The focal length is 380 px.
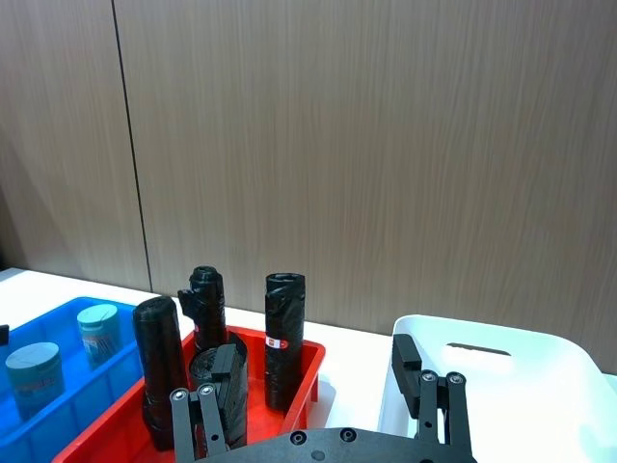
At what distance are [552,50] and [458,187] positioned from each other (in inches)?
7.33

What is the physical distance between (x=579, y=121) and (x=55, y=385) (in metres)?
0.676

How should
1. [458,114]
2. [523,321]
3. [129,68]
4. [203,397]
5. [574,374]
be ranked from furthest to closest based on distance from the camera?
[129,68] > [523,321] > [458,114] > [574,374] > [203,397]

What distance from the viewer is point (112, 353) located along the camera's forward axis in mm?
513

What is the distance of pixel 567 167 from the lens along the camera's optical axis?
0.465 metres

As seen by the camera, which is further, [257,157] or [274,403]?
[257,157]

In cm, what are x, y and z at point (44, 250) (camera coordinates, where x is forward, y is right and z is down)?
(80.4, -56.0, 3.9)

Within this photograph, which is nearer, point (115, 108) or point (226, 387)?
point (226, 387)

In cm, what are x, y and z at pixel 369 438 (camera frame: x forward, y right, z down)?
(10.4, 1.7, 5.7)

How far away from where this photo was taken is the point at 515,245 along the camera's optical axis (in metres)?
0.515

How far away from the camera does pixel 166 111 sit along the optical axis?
624 millimetres

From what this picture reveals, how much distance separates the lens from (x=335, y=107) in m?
0.535

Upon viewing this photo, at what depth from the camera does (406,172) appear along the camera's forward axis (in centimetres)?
53.1

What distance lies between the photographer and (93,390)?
0.410 m

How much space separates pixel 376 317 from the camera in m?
0.619

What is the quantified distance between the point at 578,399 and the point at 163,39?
0.716 metres

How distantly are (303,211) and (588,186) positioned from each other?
1.245 feet

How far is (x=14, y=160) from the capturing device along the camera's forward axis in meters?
0.748

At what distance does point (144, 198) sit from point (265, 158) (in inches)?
10.04

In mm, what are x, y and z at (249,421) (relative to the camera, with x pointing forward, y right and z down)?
(439, -67, 220)

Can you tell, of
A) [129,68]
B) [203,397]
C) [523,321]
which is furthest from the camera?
[129,68]

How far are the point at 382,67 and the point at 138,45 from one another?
0.393 metres

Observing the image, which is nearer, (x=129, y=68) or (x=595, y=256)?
(x=595, y=256)
